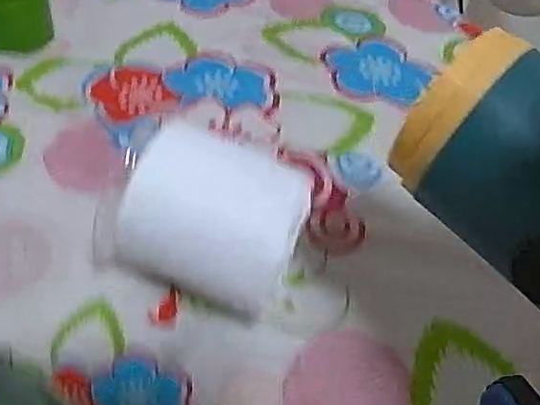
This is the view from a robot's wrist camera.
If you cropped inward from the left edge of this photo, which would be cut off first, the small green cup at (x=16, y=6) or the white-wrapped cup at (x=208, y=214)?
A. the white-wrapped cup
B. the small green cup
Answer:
B
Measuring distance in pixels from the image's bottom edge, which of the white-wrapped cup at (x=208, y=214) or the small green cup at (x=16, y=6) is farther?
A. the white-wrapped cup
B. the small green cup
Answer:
B
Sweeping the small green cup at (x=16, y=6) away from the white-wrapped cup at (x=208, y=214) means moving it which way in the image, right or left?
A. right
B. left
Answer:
B
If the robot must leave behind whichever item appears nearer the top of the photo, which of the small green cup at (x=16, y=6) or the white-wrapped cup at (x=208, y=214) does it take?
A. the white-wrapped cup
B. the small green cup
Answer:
A
